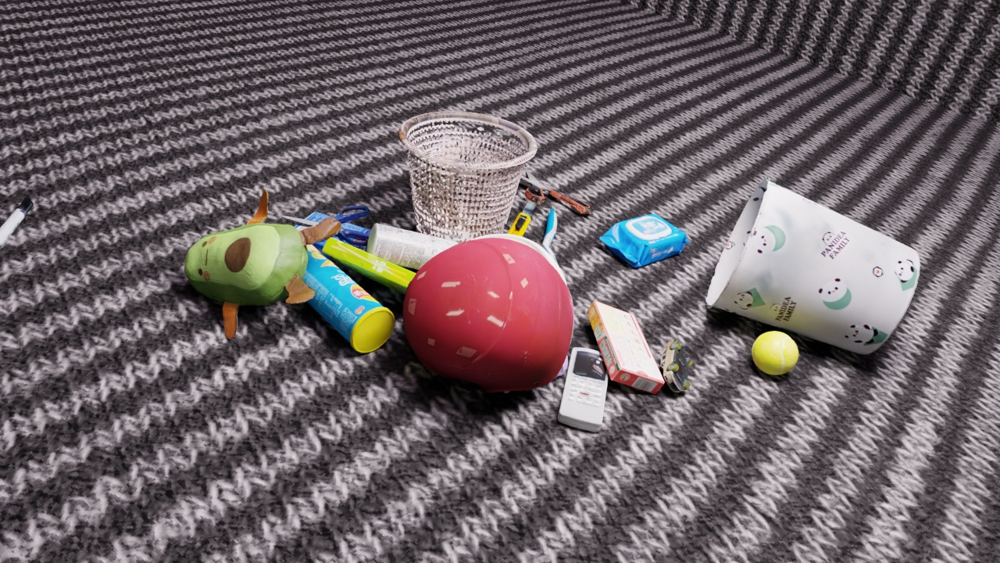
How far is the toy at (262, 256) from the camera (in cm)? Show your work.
Opposite edges: (222, 313), (341, 223)
Physical size across the line of sight ~ 20.9 cm
Size in the image = sqrt((341 - 222)**2 + (313 - 223)**2) = 149 px
Focal length ~ 720 px
Distance from the camera = focal length * physical size / size in the image = 720 * 20.9 / 149 = 101.0 cm
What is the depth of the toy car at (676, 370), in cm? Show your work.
Opposite edges: (679, 341), (673, 391)
Physical size across the line of sight ~ 7.3 cm
Size in the image = sqrt((679 - 673)**2 + (391 - 341)**2) = 50 px
Distance from the camera = focal length * physical size / size in the image = 720 * 7.3 / 50 = 105.1 cm
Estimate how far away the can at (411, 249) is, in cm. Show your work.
Opposite edges: (373, 225), (455, 244)
Physical size across the line of sight ~ 13.5 cm
Size in the image = sqrt((455 - 373)**2 + (244 - 225)**2) = 84 px
Distance from the camera = focal length * physical size / size in the image = 720 * 13.5 / 84 = 115.7 cm
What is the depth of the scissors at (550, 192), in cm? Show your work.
Opposite edges: (521, 176), (589, 214)
Physical size across the line of sight ~ 15.6 cm
Size in the image = sqrt((589 - 521)**2 + (214 - 176)**2) = 78 px
Distance from the camera = focal length * physical size / size in the image = 720 * 15.6 / 78 = 144.0 cm
